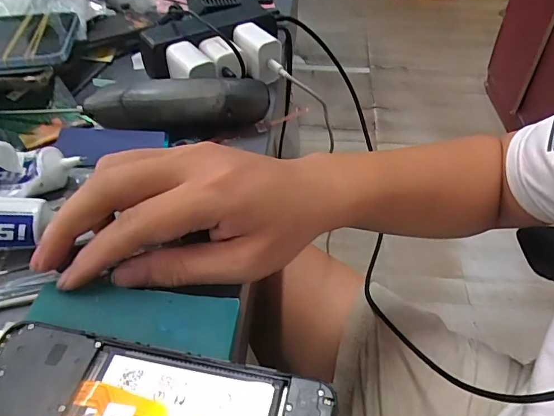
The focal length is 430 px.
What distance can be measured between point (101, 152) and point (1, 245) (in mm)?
108

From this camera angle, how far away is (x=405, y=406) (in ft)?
1.37

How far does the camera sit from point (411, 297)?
1.12m

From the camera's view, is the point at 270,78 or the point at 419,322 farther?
the point at 419,322

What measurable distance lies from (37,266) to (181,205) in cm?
8.5

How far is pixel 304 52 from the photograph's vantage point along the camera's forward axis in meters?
1.96

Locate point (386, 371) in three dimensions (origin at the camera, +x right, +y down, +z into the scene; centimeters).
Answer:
(11.3, 16.9, 43.9)

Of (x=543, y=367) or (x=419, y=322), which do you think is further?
(x=419, y=322)

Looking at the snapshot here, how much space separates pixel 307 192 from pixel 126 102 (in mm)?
178

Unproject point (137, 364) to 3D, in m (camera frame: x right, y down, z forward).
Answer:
(-0.063, 0.071, 0.201)

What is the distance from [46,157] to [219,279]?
16.3cm

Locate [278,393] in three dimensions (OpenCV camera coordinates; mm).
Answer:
(1, 82, 190)

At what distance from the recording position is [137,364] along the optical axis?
0.20 meters

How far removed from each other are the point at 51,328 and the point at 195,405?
82mm

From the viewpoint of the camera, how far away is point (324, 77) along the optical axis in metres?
2.07

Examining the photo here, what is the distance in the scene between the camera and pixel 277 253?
0.24 m

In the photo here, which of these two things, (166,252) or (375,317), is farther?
(375,317)

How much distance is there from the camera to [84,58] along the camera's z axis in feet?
1.50

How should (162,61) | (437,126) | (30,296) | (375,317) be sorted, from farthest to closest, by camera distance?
(437,126) → (375,317) → (162,61) → (30,296)

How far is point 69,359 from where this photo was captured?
0.667 ft

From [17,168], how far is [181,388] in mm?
219

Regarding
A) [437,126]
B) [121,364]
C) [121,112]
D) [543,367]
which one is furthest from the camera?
[437,126]

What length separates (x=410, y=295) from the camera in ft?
3.66
